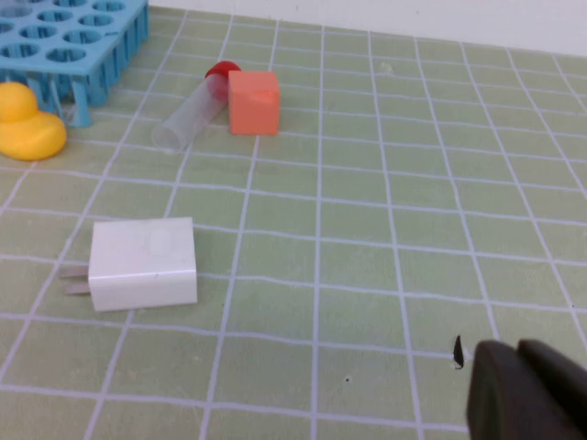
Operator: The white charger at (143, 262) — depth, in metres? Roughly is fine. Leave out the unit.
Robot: 0.29
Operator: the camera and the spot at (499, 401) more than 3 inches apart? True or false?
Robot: true
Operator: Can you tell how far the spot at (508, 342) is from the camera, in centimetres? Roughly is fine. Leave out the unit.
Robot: 31
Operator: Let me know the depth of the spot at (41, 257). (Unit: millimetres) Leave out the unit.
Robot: 322
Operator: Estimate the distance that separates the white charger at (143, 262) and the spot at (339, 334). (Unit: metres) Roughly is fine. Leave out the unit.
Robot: 0.11
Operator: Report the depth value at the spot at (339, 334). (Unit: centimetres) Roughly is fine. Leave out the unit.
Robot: 30
